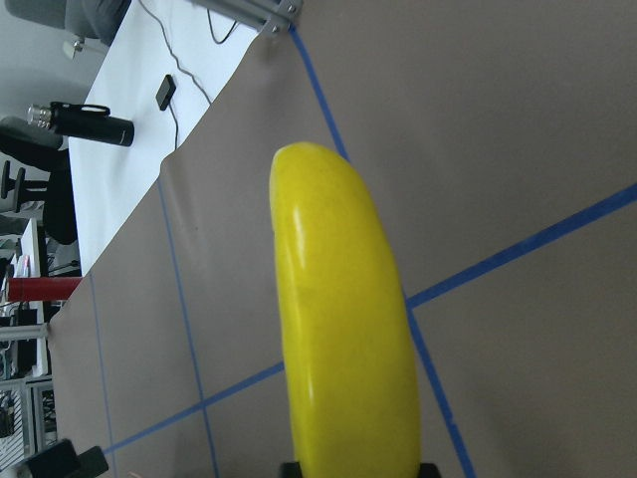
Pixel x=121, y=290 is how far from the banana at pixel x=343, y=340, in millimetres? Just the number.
955

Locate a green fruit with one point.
can't see any green fruit

